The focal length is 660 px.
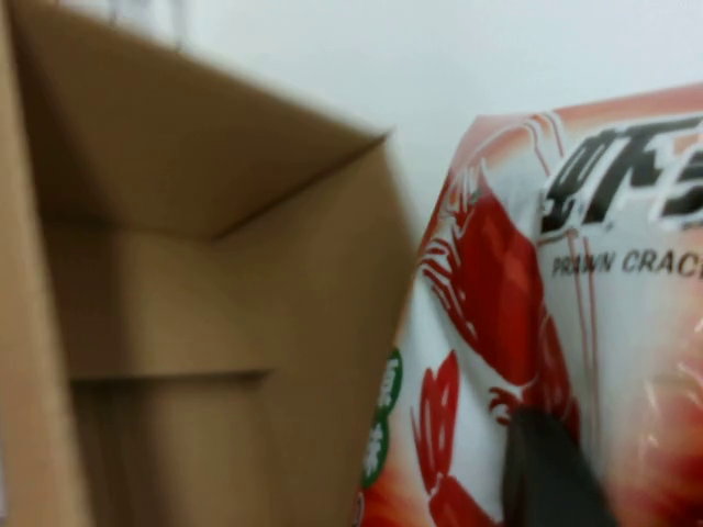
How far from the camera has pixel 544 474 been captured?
0.092 m

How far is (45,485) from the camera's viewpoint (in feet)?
0.534

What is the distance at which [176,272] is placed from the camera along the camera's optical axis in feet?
1.300

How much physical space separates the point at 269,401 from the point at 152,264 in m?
0.105

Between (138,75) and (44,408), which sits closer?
(44,408)

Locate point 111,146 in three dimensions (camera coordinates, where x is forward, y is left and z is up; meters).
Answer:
(0.303, 0.107, 0.059)

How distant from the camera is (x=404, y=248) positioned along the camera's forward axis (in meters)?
0.342

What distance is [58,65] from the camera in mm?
247

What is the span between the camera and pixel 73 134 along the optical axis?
0.939ft

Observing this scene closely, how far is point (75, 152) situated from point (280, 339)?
0.507 feet

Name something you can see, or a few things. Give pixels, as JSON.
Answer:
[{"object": "bag", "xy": [516, 264]}]

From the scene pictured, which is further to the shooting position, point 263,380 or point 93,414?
point 263,380

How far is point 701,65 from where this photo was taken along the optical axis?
288 mm

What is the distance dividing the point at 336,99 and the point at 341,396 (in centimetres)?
17.7

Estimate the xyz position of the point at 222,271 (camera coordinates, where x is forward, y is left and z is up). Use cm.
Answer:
(41.7, 7.9, 0.4)

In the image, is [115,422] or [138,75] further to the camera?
[115,422]

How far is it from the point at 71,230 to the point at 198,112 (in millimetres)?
109

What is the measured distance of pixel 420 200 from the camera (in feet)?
1.187
